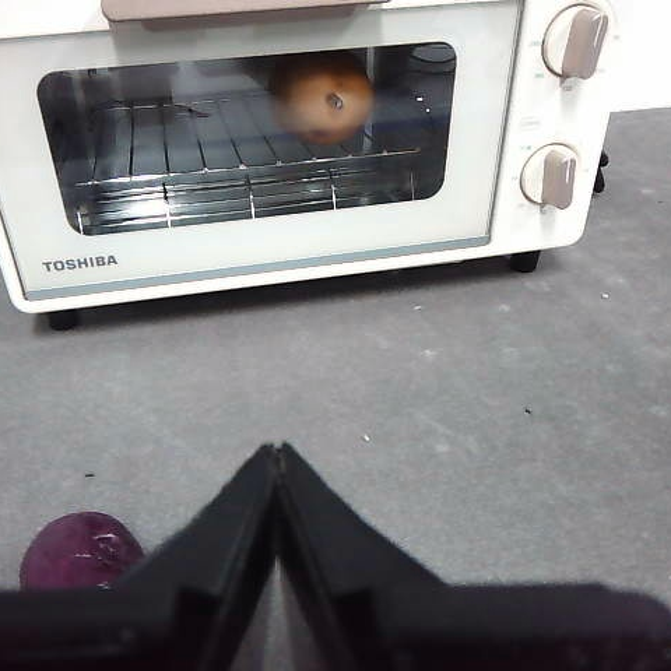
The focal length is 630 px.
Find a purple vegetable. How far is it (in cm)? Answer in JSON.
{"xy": [85, 548], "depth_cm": 21.3}
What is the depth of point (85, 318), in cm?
42.6
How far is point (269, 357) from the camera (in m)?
0.375
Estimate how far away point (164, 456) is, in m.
0.308
